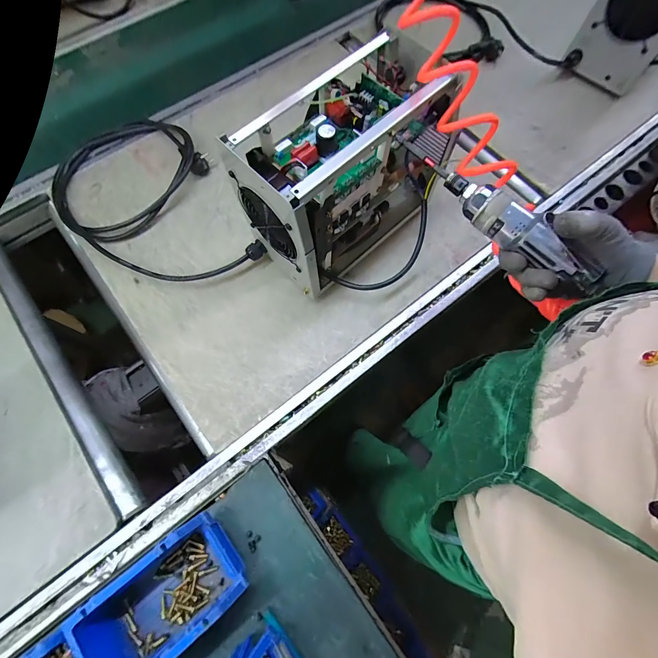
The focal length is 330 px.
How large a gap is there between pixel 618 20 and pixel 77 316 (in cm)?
171.4

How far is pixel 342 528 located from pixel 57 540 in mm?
535

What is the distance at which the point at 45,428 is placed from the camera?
0.500 meters

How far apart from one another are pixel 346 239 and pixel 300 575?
48.7 centimetres

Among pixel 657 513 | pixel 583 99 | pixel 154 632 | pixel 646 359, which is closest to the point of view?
pixel 657 513

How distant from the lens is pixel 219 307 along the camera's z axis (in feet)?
1.852

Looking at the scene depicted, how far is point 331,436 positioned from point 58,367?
0.731 metres

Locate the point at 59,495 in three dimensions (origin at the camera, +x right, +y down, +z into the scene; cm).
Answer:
(-38.2, 23.6, 47.5)

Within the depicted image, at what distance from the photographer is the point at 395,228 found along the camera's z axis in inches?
23.18

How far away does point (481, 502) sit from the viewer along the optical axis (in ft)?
0.721

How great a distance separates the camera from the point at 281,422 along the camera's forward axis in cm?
51.4

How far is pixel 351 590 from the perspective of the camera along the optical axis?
415 mm

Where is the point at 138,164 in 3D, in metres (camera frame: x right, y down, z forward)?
(-0.378, -0.327, 0.664)

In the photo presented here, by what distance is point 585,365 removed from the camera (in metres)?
0.218

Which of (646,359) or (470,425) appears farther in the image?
(470,425)

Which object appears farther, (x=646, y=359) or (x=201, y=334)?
(x=201, y=334)

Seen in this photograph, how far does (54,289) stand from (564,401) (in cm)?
156.0

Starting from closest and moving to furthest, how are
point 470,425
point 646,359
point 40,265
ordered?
point 646,359 < point 470,425 < point 40,265

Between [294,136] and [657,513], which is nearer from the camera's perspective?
[657,513]

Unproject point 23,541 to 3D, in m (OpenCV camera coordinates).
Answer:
(-0.422, 0.294, 0.463)

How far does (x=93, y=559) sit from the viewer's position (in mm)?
446

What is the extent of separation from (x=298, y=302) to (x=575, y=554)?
462 millimetres

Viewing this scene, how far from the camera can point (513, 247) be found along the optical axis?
34.3 cm
